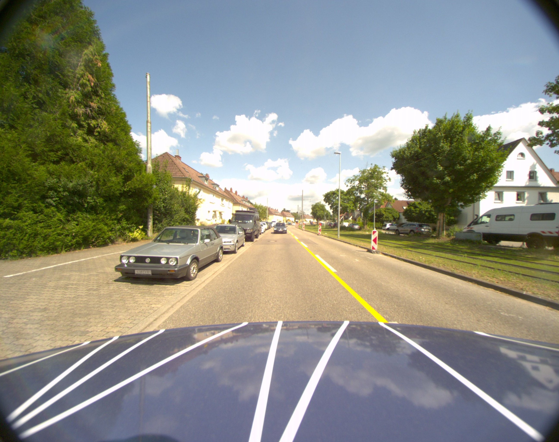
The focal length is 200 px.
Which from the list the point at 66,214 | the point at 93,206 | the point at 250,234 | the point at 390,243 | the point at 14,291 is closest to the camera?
the point at 14,291

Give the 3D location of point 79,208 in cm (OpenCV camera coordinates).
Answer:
(-863, -63, 843)

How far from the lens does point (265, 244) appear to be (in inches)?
562

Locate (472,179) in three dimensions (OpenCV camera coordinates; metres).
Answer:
(13.97, -3.18, 14.30)

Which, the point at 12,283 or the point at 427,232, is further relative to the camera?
the point at 427,232

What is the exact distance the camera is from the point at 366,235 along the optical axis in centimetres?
2524

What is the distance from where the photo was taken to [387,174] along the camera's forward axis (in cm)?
3550

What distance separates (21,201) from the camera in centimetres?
674

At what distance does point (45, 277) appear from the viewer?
17.3 ft

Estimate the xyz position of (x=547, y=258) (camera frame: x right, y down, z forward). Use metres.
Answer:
(13.10, 1.73, 9.62)

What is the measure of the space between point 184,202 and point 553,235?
997 inches

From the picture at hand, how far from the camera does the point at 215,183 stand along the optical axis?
44.4 m

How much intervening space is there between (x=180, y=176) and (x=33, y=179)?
17.3m

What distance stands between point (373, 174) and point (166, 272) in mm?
35880

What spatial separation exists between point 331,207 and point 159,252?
5202 centimetres

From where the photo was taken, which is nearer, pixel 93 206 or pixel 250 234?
pixel 93 206

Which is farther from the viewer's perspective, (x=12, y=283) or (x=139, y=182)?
(x=139, y=182)

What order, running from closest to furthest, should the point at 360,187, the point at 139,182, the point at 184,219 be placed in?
the point at 139,182
the point at 184,219
the point at 360,187

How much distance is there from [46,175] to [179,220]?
32.7ft

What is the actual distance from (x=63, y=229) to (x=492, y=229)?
24.2 metres

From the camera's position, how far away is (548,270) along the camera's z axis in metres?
7.35

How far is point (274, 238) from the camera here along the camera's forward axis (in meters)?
19.5

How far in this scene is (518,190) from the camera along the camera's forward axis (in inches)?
1016
